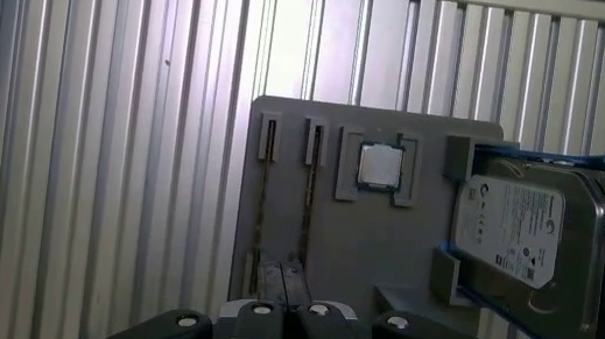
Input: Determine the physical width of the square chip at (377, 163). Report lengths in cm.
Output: 3 cm.
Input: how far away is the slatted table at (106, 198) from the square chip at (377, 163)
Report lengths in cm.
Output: 22 cm.
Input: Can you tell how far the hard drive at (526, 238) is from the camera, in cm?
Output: 28 cm.
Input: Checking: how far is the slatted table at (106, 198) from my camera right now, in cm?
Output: 38 cm.
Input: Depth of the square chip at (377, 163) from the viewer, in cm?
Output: 36 cm.
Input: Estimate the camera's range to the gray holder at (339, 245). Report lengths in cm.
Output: 37 cm.
